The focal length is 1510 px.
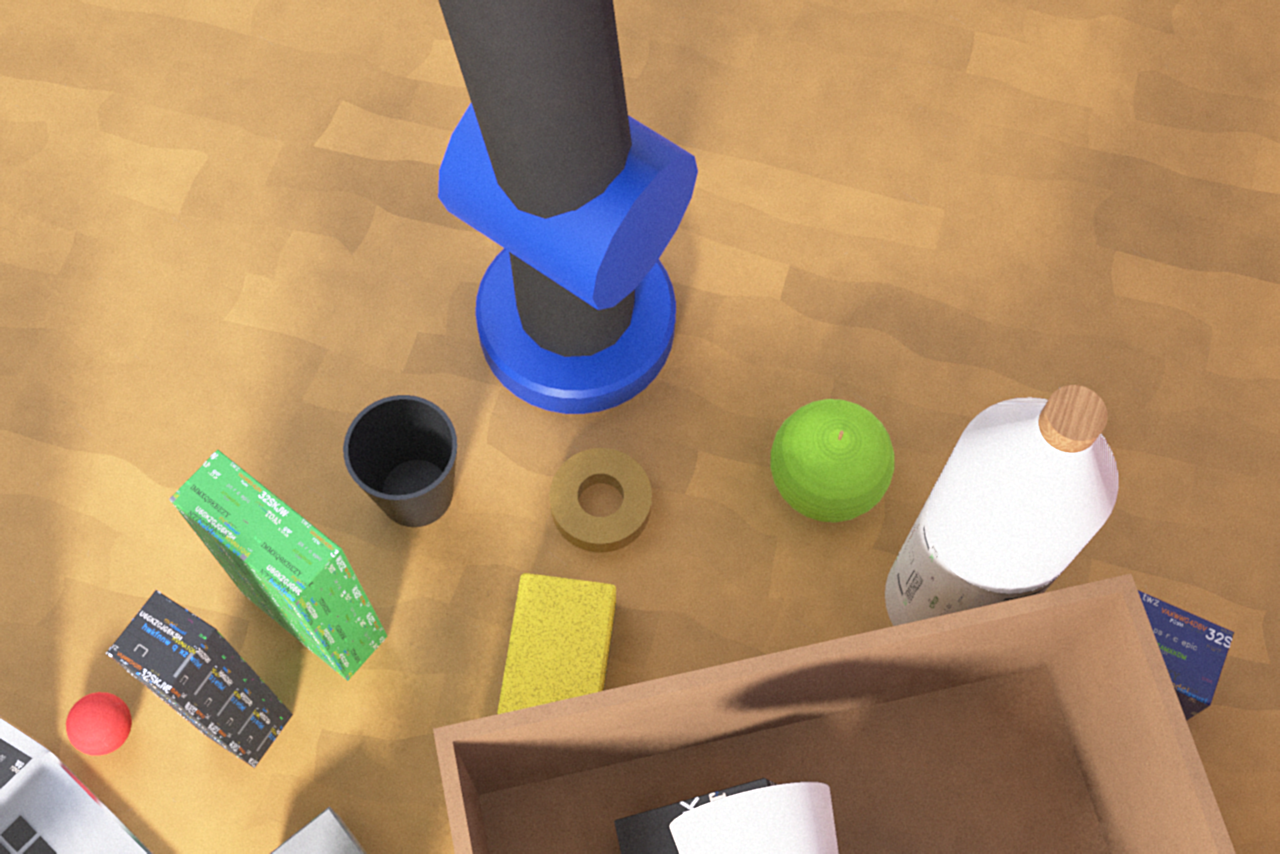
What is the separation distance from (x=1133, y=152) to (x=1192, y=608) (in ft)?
1.20

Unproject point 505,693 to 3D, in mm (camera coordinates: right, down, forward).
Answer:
(-86, 169, 960)

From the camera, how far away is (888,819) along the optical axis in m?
0.96

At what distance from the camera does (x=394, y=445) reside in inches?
40.64

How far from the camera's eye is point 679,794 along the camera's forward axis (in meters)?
0.97

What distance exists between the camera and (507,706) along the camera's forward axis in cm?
95.6

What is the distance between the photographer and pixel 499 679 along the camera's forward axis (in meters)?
1.00

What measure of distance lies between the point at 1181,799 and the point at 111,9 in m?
0.98

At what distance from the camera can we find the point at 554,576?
102.7 centimetres

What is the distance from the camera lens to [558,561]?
1.03 m

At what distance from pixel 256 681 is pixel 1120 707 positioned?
510 mm

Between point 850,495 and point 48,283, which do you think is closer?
point 850,495

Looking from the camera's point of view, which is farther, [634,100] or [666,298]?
[634,100]

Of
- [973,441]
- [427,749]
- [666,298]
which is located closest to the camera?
[973,441]

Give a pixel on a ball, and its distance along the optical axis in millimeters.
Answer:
(98, 723), 946 millimeters

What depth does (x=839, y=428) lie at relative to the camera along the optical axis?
0.99m

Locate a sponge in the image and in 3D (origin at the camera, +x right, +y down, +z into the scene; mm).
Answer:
(557, 641), at (-53, 138, 973)

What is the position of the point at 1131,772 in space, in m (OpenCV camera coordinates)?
(0.290, 0.204, 0.891)

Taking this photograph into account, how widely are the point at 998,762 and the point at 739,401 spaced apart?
303 millimetres
